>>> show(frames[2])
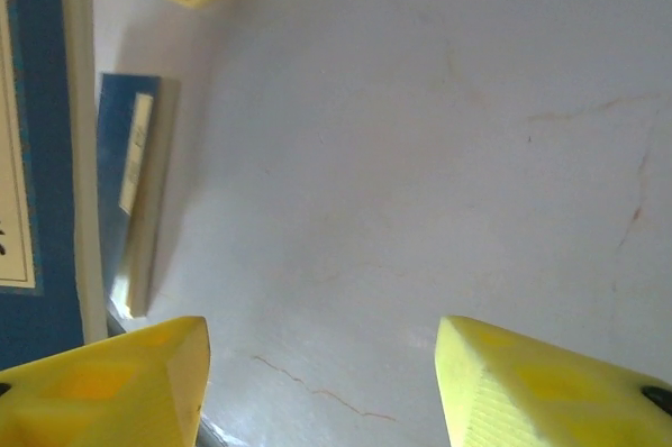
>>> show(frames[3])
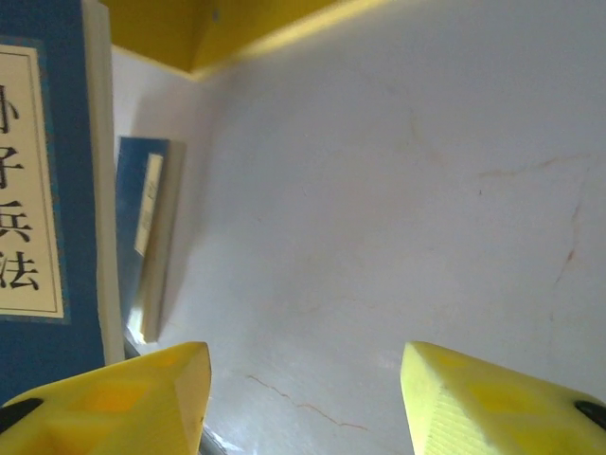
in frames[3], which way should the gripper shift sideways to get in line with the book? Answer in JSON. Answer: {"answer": "left"}
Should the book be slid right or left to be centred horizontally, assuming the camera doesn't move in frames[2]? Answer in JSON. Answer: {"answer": "right"}
